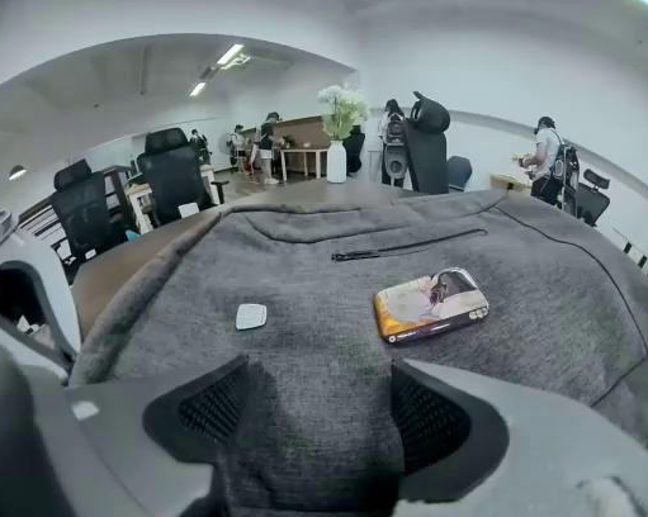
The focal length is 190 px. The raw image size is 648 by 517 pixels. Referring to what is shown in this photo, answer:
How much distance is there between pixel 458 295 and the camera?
4.03 inches

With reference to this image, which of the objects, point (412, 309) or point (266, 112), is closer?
point (412, 309)

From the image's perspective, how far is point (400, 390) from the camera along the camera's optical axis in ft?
0.23

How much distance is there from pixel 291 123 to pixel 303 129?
0.43m

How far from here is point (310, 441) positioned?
64 mm

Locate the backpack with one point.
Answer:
(519, 331)

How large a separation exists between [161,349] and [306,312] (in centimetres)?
9.2

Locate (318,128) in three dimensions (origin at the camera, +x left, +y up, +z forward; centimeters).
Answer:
(8.6, 268.1, 355.1)

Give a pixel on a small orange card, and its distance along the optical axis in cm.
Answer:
[431, 307], 10.2 cm

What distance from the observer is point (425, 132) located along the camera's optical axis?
0.76m

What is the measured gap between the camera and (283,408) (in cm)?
7.5

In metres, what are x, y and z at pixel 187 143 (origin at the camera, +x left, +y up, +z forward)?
(1.082, 0.933, 1.207)

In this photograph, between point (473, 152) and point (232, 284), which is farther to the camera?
point (473, 152)

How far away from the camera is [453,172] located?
2.38 meters

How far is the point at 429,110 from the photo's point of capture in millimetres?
691

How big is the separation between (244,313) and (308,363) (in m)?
0.05

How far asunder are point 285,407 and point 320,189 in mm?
518

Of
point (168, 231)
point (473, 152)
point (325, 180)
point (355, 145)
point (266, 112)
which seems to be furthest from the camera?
point (266, 112)

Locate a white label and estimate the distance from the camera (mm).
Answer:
(250, 314), 109 mm

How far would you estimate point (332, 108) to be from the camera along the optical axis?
1.510 feet
